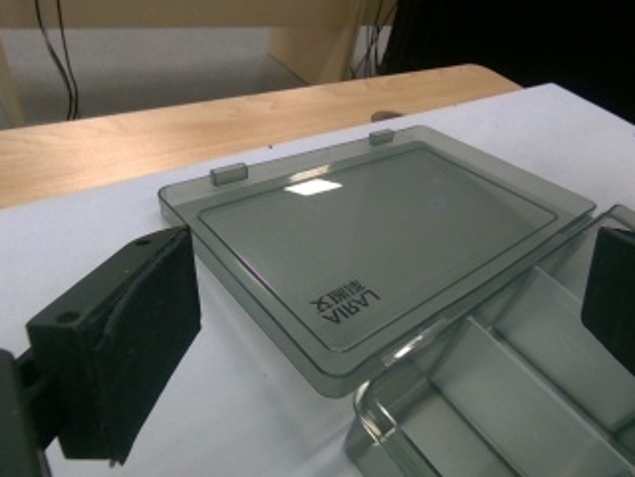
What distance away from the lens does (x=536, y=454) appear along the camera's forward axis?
13.3cm

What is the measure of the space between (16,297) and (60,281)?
0.015m

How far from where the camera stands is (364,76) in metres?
1.822

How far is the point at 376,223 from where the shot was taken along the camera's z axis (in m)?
0.236

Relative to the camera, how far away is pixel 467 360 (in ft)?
0.476

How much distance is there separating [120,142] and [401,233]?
19.3cm

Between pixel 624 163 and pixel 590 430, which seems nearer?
pixel 590 430

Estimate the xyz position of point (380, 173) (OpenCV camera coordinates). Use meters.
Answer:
(0.040, -0.041, 0.271)

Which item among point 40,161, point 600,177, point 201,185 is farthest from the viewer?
point 600,177

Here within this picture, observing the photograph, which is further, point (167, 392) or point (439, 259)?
point (439, 259)

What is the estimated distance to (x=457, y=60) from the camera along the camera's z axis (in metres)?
1.234

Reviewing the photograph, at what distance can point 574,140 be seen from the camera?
377 millimetres

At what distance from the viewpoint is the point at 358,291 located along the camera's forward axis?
0.190 metres

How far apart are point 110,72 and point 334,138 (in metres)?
1.773

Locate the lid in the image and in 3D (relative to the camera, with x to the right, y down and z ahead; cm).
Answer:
(372, 229), at (3.0, -0.5, 23.2)

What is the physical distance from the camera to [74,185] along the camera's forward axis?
250 millimetres

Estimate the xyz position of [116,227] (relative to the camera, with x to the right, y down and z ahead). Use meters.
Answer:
(-0.092, -0.005, 0.202)

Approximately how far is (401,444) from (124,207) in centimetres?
16.8
